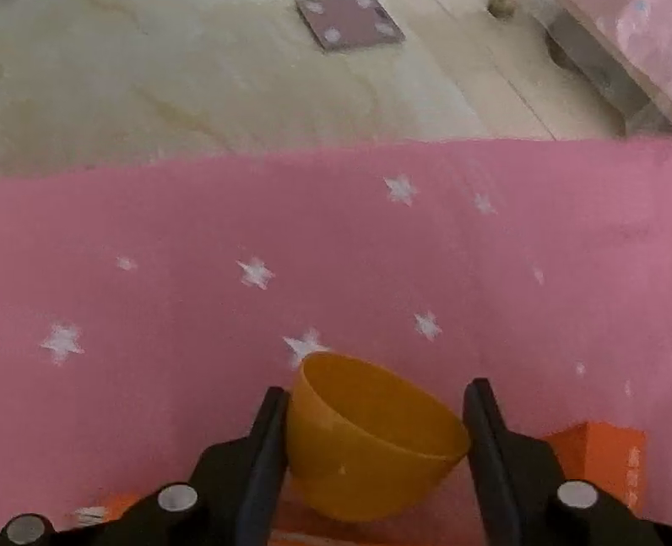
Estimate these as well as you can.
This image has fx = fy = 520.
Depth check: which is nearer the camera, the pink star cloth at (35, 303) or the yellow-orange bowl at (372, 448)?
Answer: the yellow-orange bowl
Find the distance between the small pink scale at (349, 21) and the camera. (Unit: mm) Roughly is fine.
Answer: 1396mm
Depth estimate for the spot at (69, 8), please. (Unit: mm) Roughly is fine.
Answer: 1310mm
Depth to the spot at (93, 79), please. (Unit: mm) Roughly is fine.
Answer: 1181mm
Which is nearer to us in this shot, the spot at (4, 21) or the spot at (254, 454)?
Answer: the spot at (254, 454)
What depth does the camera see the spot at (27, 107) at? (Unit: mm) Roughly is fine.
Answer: 1116mm
